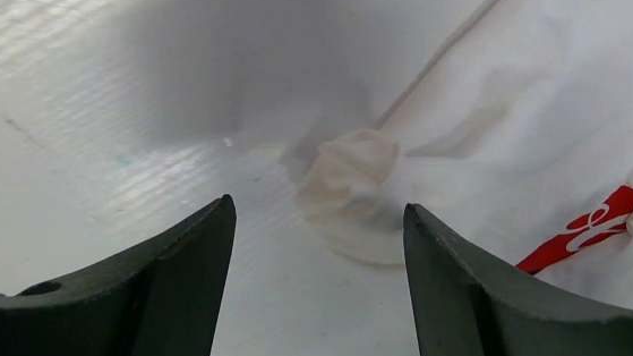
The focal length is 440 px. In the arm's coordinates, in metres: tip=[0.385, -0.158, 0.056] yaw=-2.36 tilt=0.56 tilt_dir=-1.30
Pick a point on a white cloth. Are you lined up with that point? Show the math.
White cloth: at (565, 101)
Where the gripper would land: (292, 159)
Error right in the image ~ 0.136 m
Error up in the image ~ 0.017 m
Image right, in the arm's axes = (cos(yaw), sin(yaw)) = (cos(-2.36), sin(-2.36)) = (-0.710, -0.704)
Image up, in the arm's axes = (-sin(yaw), cos(yaw)) = (0.704, -0.710)
Move = error right * image right + error up * image up = 0.136 * (-0.710, -0.704) + 0.017 * (0.704, -0.710) = (-0.085, -0.108) m
Target = tip + move = (0.385, -0.158) + (-0.085, -0.108) = (0.300, -0.266) m
Length of the move = sqrt((-0.085)**2 + (-0.108)**2) = 0.137 m
Lined up (within 0.02 m)? 0.137 >= 0.02, so no
